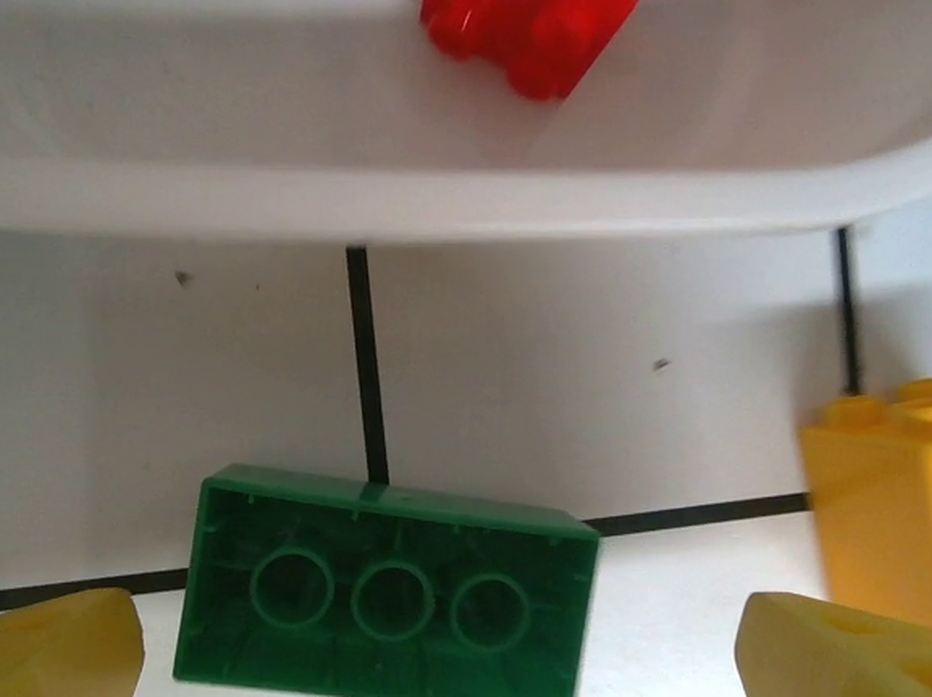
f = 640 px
(1) gripper left of the red lego at (532, 33)?
Solution: yes
(2) To place the white container at (401, 178) at the yellow lego at (887, 484), which direction across the image would it travel, left or right?
Solution: right
(3) Horizontal direction for moving the yellow lego at (887, 484) to the green lego at (385, 596)? (left/right)
Solution: left
